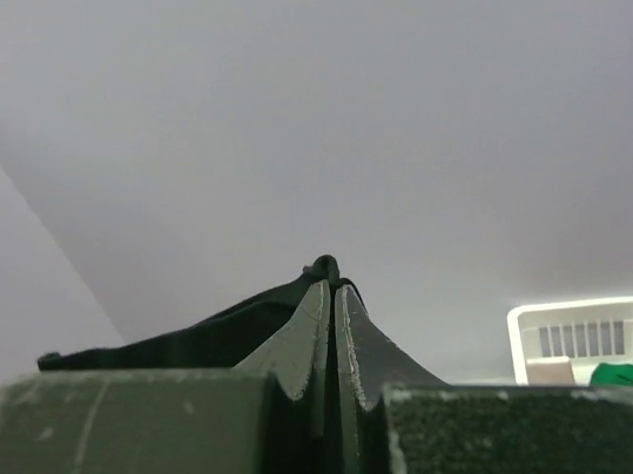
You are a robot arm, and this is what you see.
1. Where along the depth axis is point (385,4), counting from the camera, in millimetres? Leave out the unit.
623
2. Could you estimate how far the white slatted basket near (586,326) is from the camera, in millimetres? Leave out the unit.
788
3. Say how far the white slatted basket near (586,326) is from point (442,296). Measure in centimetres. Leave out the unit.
26
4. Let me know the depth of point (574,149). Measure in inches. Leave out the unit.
26
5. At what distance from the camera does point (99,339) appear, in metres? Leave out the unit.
1.08
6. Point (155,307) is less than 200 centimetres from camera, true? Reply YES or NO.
YES
